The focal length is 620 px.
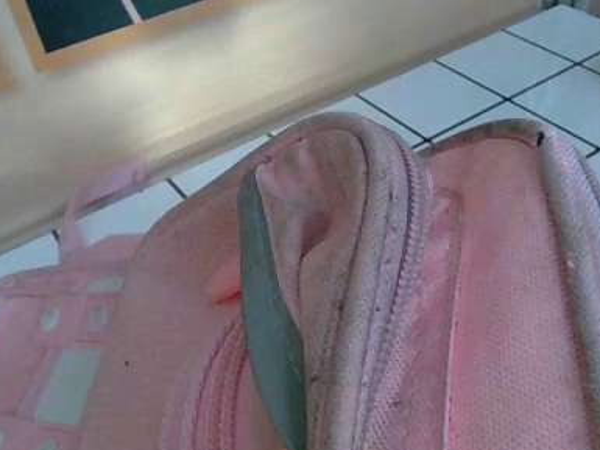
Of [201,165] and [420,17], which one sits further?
[420,17]

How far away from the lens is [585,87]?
0.581 meters

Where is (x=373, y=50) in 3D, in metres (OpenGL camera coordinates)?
(0.073, 0.173, -0.631)

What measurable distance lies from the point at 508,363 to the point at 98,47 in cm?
43.3

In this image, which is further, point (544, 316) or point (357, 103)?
point (357, 103)

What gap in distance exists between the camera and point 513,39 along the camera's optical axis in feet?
2.160

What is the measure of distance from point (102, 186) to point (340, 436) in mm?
464

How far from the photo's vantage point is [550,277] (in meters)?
0.124

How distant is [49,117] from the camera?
18.62 inches

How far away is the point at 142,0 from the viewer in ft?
1.558

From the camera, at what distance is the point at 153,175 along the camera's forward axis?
526 millimetres

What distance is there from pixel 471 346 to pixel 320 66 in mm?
510

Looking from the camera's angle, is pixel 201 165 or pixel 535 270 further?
pixel 201 165

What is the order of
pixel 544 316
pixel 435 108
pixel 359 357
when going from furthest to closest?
1. pixel 435 108
2. pixel 544 316
3. pixel 359 357

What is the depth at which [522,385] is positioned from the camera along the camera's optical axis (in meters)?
0.111

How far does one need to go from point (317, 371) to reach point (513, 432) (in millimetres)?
39

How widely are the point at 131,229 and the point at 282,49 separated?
8.53 inches

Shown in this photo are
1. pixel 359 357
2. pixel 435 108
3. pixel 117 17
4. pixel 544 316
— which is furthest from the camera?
pixel 435 108

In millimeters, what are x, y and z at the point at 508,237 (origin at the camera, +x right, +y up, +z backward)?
(46, -3, -136)

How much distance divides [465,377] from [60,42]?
42.6 centimetres

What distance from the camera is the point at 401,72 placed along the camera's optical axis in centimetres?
63.3

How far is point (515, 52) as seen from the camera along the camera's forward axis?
63.9 cm

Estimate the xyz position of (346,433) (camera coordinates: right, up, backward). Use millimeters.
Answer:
(7, -30, -86)
